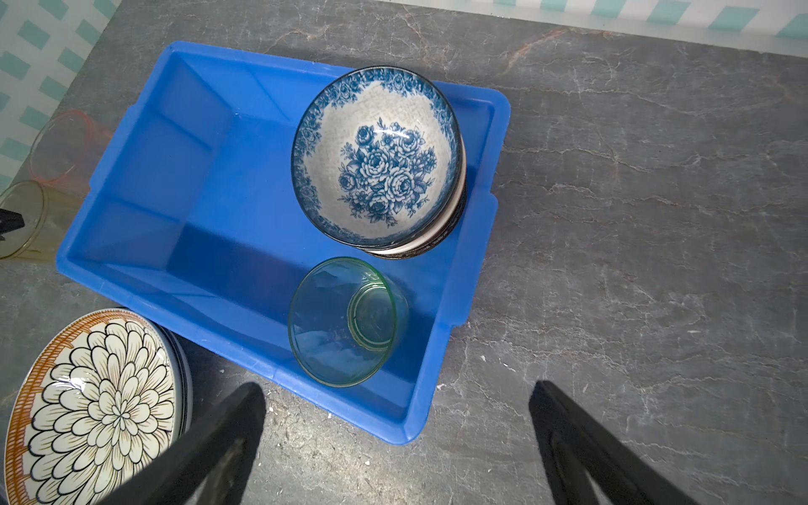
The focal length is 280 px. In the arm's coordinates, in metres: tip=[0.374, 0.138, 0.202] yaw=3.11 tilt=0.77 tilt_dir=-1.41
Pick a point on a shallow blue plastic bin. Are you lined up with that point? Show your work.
Shallow blue plastic bin: at (195, 240)
Going straight down, the gripper lands at: (420, 368)
Offset right in the picture ≈ -0.286 m
Offset up in the picture ≈ 0.123 m
Picture right, in the arm's axes = (cos(yaw), sin(yaw)) = (cos(3.11), sin(3.11)) = (-1.000, 0.032)
Picture up, in the arm's axes = (-sin(yaw), cos(yaw)) = (-0.032, -1.000)
Move = offset right × picture right + offset up × picture up = -0.286 × (-1.000, 0.032) + 0.123 × (-0.032, -1.000) = (0.282, -0.132) m
New position = tip + move = (0.374, 0.138) + (0.282, -0.132) = (0.656, 0.006) m
Length of the move = √(0.282² + (-0.132)²) = 0.311 m
Lined up (within 0.02 m)? 0.311 ≥ 0.02, so no
